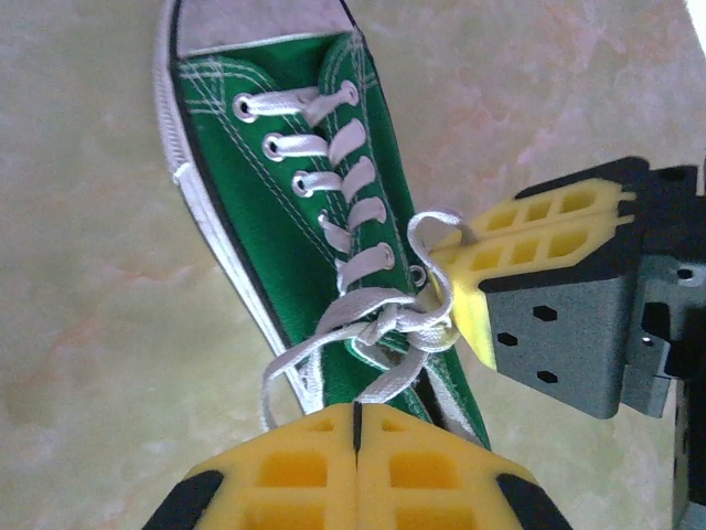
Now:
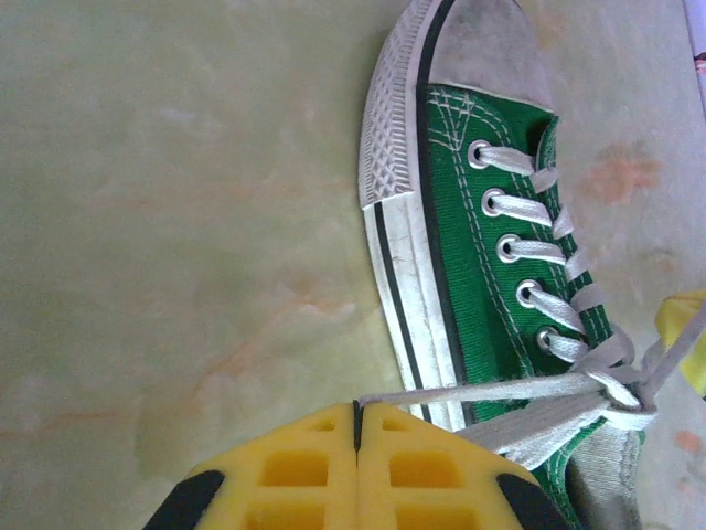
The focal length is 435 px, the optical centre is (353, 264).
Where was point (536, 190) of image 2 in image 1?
[310, 123]
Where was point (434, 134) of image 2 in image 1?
[191, 104]
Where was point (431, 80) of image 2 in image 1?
[179, 54]
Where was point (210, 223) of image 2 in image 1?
[30, 237]
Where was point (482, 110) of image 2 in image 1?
[232, 67]
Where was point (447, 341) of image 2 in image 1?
[251, 283]
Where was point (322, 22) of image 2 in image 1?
[103, 31]
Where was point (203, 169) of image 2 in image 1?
[14, 198]
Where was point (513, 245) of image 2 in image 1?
[303, 181]
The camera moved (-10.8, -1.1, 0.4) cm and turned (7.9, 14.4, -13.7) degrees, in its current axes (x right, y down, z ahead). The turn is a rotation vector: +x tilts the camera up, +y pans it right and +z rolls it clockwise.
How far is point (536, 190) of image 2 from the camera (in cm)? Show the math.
Match in image 1: (310, 123)
Lens distortion: small
Corrected for the turn = (310, 123) rotated by (-7.9, -14.4, 13.7) degrees = (228, 162)
Parallax in x = 228 - 536 = -308 px
Pixels from centre = 228 - 353 = -125 px
Depth = (focal length · move right - pixels from centre · move ahead) / parallax = (435 · (-10.8) - (-125) · 0.4) / (-308) = (-4698 - (-50)) / (-308) = -4648 / (-308) = 15.1 cm
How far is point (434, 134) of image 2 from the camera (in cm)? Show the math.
Match in image 1: (191, 104)
Lens distortion: small
Corrected for the turn = (191, 104) rotated by (-7.9, -14.4, 13.7) degrees = (105, 105)
Parallax in x = 105 - 434 = -329 px
Pixels from centre = 105 - 353 = -248 px
Depth = (focal length · move right - pixels from centre · move ahead) / parallax = (435 · (-10.8) - (-248) · 0.4) / (-329) = (-4698 - (-99.2)) / (-329) = -4598.8 / (-329) = 14.0 cm
